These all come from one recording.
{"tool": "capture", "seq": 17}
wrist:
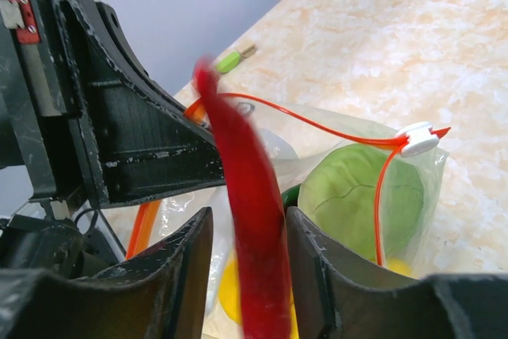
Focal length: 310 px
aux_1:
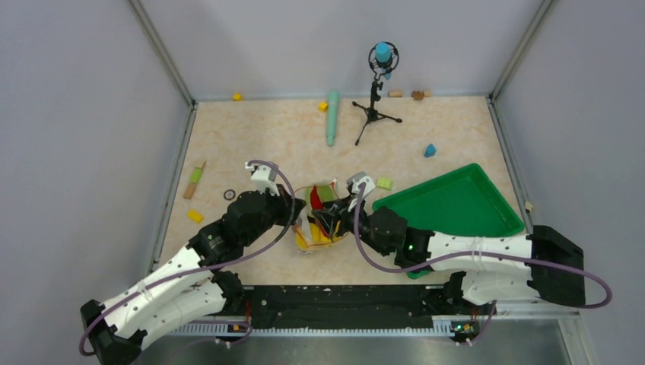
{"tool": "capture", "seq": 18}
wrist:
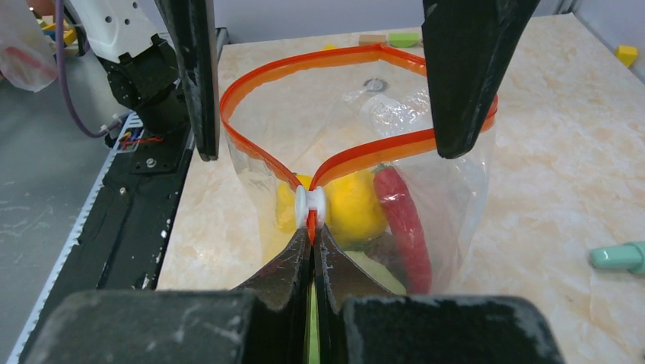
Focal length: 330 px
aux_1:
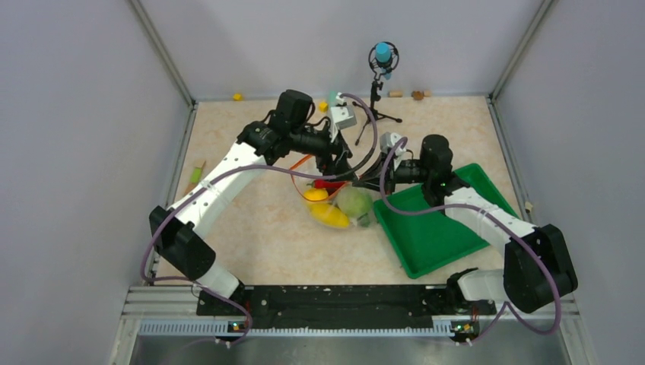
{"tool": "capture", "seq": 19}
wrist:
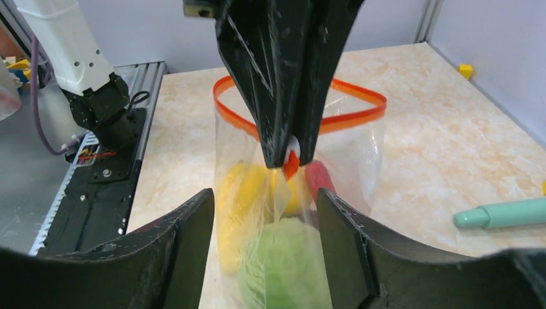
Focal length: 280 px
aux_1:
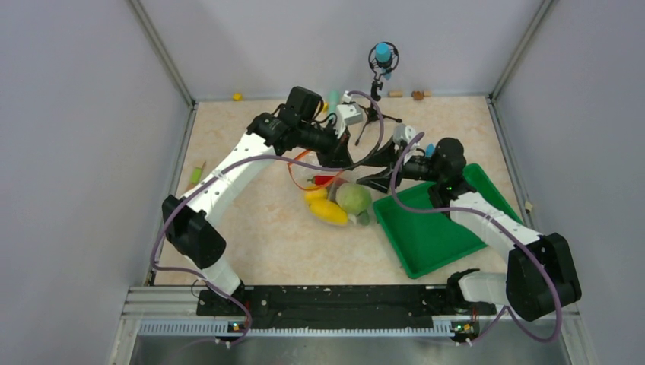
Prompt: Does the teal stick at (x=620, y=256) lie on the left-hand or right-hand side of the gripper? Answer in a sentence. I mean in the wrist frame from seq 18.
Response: Horizontally, the teal stick at (x=620, y=256) is offset from the gripper to the right.

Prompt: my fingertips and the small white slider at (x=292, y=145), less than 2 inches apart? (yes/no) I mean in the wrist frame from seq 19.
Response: Yes.

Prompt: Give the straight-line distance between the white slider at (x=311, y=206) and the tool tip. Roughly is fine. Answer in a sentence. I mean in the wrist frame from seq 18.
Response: From the fingertips, the distance to the white slider at (x=311, y=206) comes to 1 inch.

